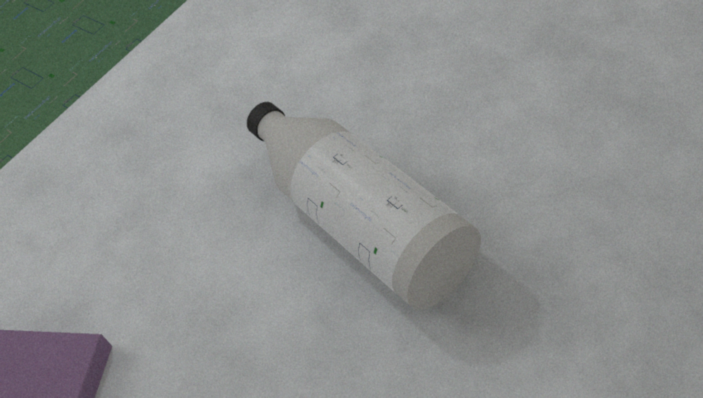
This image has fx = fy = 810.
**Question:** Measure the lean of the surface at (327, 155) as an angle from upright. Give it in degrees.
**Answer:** ~85 deg

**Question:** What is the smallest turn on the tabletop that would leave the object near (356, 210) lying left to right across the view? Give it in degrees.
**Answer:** ~49 deg

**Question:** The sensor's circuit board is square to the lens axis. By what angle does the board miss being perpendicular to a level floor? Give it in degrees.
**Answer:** ~51 deg

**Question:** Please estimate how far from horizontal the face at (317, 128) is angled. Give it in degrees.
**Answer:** ~16 deg

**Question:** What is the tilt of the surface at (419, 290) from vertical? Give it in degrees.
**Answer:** ~0 deg

